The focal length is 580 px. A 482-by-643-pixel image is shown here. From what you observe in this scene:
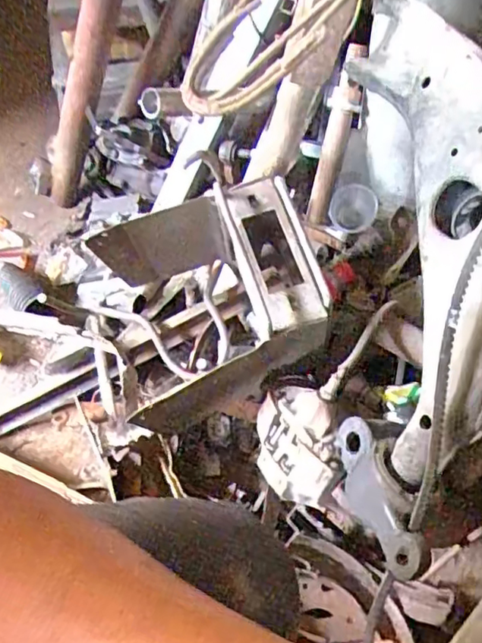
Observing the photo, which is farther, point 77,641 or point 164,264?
point 164,264

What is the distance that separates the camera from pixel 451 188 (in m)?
0.533

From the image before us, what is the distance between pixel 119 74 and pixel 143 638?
1.243 meters

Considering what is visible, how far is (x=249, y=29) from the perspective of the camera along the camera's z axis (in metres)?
0.850

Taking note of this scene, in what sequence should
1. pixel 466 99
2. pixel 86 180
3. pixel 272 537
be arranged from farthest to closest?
pixel 86 180 > pixel 272 537 > pixel 466 99

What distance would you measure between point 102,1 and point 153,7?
0.751 ft

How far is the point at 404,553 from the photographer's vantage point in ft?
1.656

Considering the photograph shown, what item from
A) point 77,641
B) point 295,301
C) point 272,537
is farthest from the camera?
point 272,537

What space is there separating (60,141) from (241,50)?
0.487m

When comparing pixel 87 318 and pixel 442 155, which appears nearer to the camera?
pixel 442 155

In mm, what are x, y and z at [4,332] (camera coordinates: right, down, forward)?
(-421, 20, 1027)

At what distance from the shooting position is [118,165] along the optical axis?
3.889ft

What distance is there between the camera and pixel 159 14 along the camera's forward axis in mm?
1079

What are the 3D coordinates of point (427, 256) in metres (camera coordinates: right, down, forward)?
(0.173, -0.060, 0.533)

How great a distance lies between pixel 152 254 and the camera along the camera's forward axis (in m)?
0.859

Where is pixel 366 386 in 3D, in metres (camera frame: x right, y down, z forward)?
(0.166, 0.085, 0.764)

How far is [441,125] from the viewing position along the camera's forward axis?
22.17 inches

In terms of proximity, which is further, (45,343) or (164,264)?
(45,343)

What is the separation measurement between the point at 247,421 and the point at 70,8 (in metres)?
0.911

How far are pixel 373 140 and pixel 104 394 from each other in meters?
0.568

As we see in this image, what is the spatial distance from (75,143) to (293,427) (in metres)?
0.840

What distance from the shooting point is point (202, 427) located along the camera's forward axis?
86.1cm

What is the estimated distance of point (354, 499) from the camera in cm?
58.8
